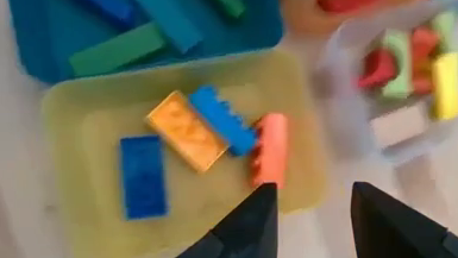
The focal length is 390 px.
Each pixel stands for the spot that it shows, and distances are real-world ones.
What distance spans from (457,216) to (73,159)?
1.217ft

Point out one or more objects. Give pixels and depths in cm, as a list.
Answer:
- yellow tray (69, 118): 34.0 cm
- teal tray (21, 30): 30.8 cm
- orange bar (270, 149): 32.9 cm

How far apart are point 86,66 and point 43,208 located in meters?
0.119

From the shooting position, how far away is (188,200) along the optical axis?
1.119 feet

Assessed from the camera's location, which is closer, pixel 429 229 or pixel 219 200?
pixel 429 229

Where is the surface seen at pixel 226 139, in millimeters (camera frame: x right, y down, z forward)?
(-1, 9, 317)

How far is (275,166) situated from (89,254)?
16.6 centimetres

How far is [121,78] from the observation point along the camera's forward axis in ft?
1.054

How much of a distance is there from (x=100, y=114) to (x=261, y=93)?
5.48 inches

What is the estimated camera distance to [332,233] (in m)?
0.356

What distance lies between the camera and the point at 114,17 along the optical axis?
34.2 cm

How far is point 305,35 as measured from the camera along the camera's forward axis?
0.369 metres

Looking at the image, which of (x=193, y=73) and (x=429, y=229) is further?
(x=193, y=73)

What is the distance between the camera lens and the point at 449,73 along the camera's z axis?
352 mm

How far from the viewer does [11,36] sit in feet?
1.130

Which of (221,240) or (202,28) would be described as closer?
(221,240)

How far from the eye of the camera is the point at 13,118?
337mm

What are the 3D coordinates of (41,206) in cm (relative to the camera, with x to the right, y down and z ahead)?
(-14.8, 6.2, 33.1)
